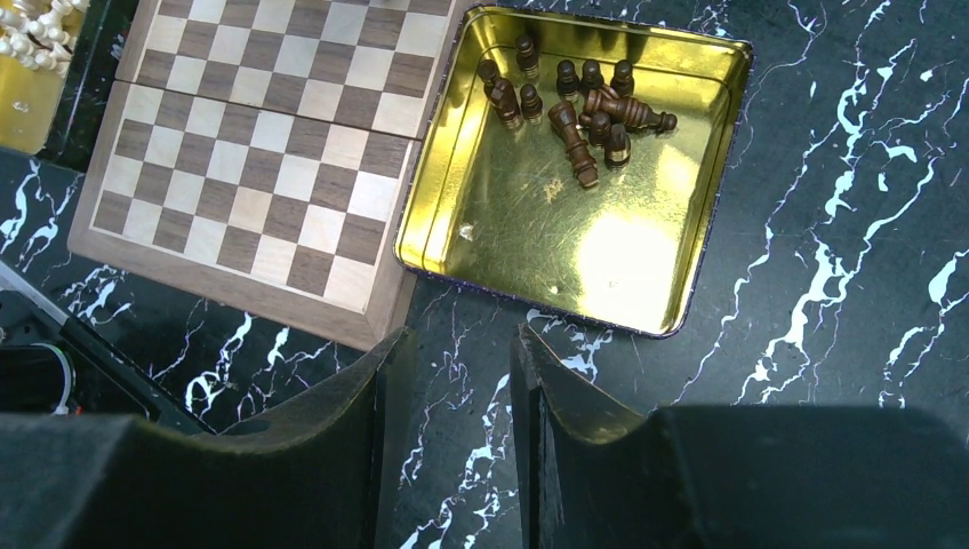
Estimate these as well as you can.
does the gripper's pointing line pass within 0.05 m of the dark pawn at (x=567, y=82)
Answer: Nope
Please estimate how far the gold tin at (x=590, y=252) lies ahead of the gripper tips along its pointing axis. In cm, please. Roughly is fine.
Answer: ~13 cm
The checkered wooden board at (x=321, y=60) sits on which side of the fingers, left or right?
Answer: Left
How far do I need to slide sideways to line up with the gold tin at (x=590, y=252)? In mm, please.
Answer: Right 77 mm
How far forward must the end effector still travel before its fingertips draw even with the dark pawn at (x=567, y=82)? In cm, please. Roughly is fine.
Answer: ~22 cm
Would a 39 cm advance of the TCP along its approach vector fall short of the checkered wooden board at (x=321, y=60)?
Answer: Nope
